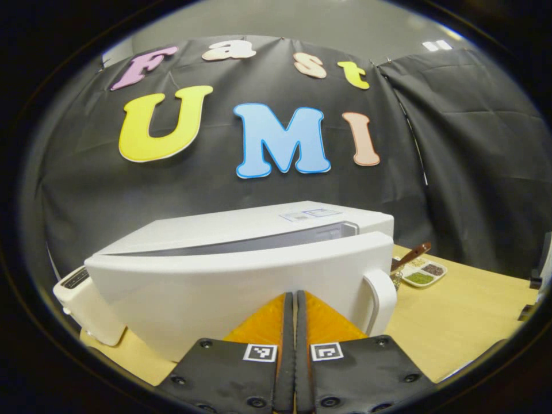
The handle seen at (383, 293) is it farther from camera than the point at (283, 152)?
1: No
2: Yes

1

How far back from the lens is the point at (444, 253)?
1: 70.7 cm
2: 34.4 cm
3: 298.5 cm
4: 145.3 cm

1

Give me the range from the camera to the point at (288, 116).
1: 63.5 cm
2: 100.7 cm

1

